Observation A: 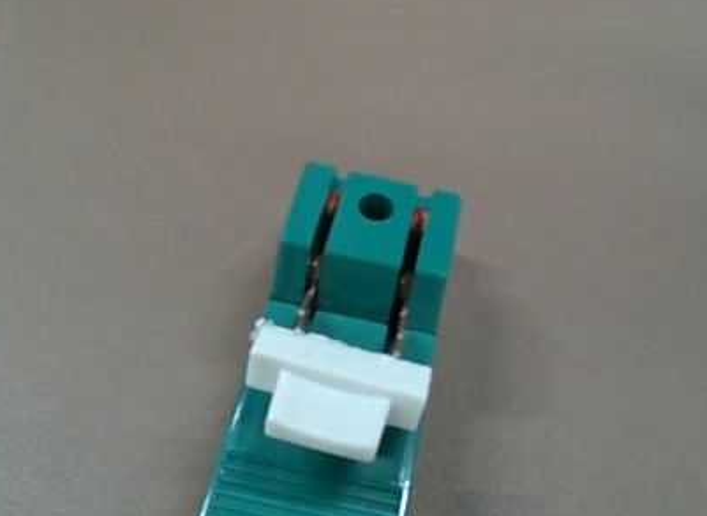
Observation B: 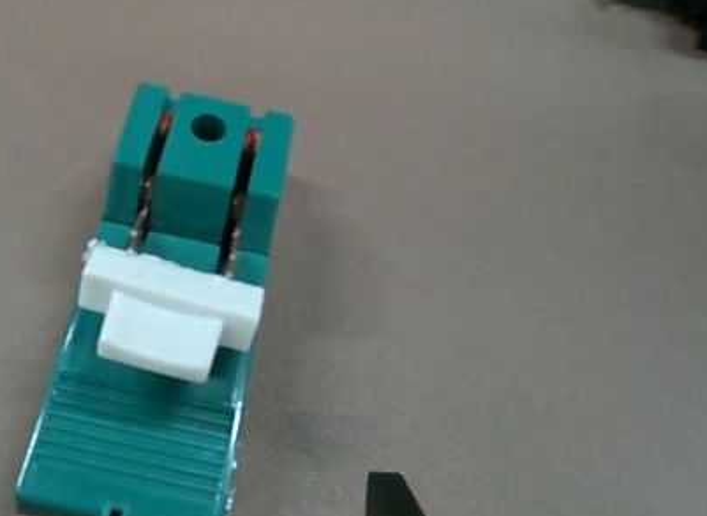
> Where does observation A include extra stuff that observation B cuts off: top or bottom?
top
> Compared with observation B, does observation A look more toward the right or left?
left
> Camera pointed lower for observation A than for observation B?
no
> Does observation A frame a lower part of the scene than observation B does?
no
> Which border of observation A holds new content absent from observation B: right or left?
left
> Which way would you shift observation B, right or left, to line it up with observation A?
right
